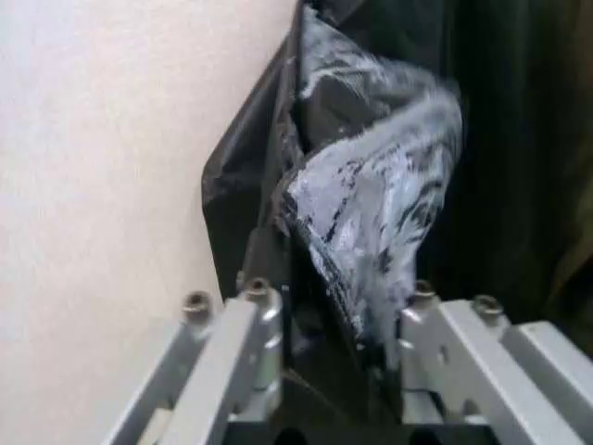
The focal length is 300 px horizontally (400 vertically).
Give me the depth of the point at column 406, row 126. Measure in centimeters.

12.3

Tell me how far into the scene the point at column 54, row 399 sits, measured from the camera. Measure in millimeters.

253

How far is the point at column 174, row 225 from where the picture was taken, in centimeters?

21.1

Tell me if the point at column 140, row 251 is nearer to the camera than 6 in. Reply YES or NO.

NO

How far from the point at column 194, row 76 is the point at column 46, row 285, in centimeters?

15.5

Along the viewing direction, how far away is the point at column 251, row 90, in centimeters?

18.6

